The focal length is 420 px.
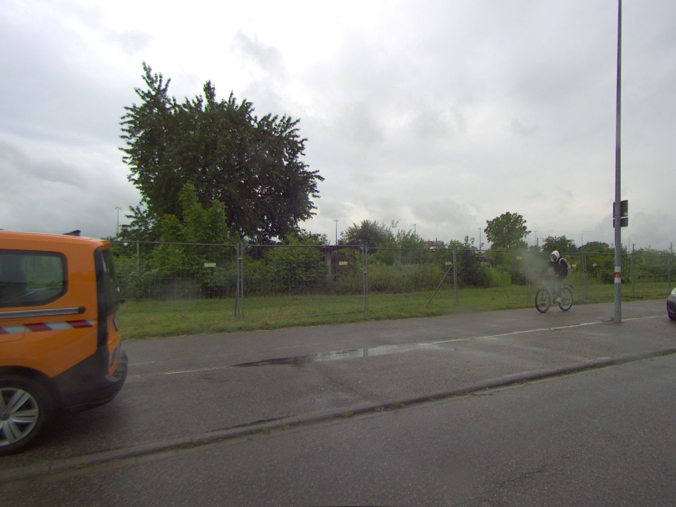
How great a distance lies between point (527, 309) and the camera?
1200cm

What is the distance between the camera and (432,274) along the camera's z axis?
22.1 metres

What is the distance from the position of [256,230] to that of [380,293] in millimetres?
10347

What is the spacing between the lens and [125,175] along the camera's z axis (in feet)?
80.4

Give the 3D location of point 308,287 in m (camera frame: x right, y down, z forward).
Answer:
(-1.33, 1.49, 19.00)

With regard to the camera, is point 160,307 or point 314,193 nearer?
point 160,307

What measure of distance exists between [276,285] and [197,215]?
4.30 metres

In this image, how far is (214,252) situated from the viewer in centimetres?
1741

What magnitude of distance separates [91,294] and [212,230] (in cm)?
1378

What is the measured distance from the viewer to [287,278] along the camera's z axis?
18.6 m

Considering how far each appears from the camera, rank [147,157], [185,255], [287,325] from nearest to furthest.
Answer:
[287,325], [185,255], [147,157]

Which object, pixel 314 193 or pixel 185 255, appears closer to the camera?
pixel 185 255

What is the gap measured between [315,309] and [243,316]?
1876 mm

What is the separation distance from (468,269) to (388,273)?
6.05 meters

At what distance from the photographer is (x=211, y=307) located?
1286 centimetres

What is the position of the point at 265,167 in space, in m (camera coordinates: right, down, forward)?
(-4.18, -4.77, 24.19)

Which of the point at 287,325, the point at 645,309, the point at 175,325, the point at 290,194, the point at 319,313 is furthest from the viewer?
the point at 290,194

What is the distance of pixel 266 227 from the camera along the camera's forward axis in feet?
104

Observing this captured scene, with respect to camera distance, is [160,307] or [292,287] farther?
[292,287]

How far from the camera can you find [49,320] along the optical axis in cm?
358

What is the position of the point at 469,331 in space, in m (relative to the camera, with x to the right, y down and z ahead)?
(2.73, 1.56, 8.50)

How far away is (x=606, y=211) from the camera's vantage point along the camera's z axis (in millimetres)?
10838

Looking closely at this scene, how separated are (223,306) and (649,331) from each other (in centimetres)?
1132
